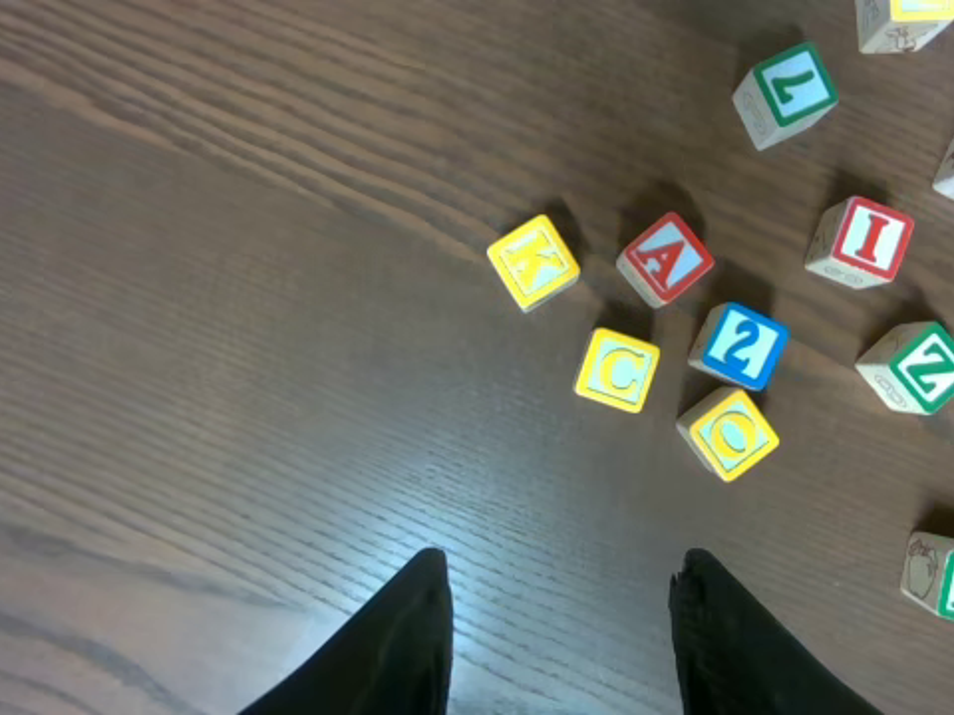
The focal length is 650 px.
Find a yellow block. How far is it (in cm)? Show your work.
Position in the image: (533, 259)
Opposite edges: (514, 230), (554, 294)
Size in pixels = √((554 − 514)² + (294 − 230)²) = 75 px
Physical size ≈ 3.2 cm
Depth = focal length × physical size ÷ size in pixels = 650 × 3.2 ÷ 75 = 27.7 cm
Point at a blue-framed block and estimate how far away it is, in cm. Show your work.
Position in the image: (722, 358)
Opposite edges: (727, 380), (760, 315)
Size in pixels = √((760 − 727)² + (380 − 315)²) = 73 px
Physical size ≈ 3.2 cm
Depth = focal length × physical size ÷ size in pixels = 650 × 3.2 ÷ 73 = 28.5 cm
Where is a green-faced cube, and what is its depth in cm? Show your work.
Position in the image: (784, 98)
Opposite edges: (766, 60), (801, 129)
Size in pixels = √((801 − 766)² + (129 − 60)²) = 77 px
Physical size ≈ 3.3 cm
Depth = focal length × physical size ÷ size in pixels = 650 × 3.3 ÷ 77 = 27.9 cm
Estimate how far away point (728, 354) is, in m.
0.275
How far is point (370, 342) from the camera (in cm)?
30.2
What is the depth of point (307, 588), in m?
0.301
